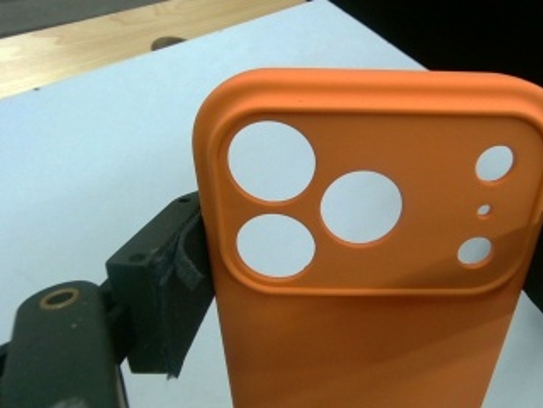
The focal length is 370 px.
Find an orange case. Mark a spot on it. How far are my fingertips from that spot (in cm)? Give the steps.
Where the fingertips would meet: pixel (360, 210), depth ≈ 11.2 cm
Orange case: pixel (375, 330), depth ≈ 9.2 cm
Forward = object depth − fingertip depth = 9.2 − 11.2 = -2.0 cm
Right of the fingertips ≈ 0.2 cm
Down from the fingertips ≈ 2.9 cm
Straight-line distance = √(forward² + right² + down²) = √((-2.0)² + 0.2² + 2.9²) = 3.5 cm
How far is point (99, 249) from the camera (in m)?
0.248
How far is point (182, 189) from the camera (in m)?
0.292
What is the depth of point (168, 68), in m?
0.367
